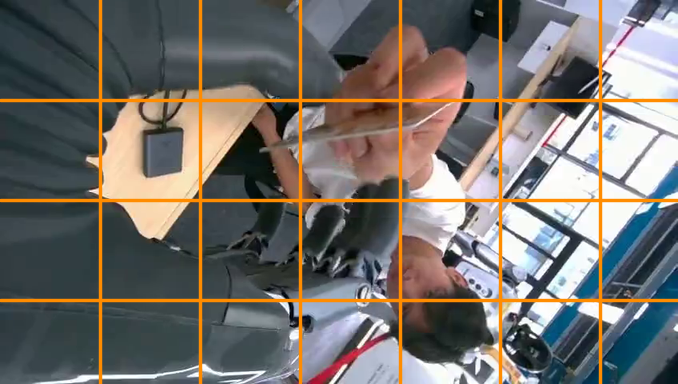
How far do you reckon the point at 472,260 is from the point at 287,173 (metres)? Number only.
1.6
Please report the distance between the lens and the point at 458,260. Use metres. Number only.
2.0
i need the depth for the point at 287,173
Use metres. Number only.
0.9
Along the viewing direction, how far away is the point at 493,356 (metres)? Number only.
1.8
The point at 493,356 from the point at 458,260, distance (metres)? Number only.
0.5
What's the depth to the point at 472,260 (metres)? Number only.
2.1
